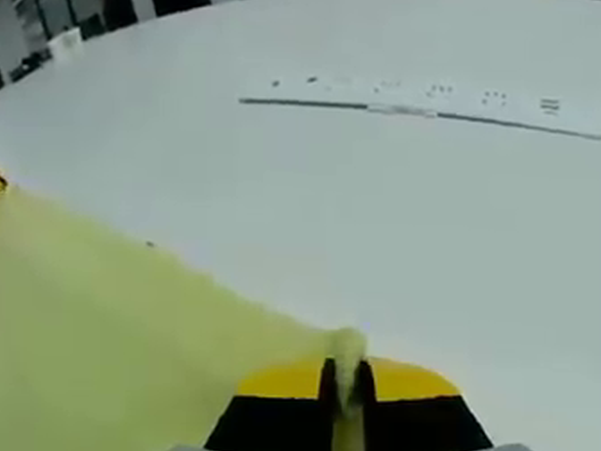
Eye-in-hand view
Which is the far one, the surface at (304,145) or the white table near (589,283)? The surface at (304,145)
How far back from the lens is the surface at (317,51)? 39.3 centimetres
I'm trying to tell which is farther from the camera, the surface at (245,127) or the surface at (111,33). The surface at (111,33)
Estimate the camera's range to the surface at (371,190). 19.6 centimetres
